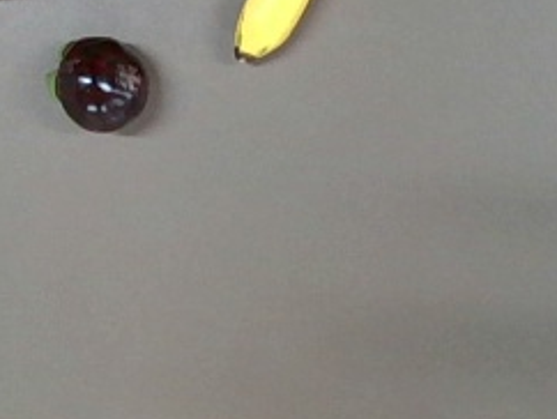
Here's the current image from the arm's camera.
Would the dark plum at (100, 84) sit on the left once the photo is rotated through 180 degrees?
No

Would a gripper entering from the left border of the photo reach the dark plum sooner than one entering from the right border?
Yes

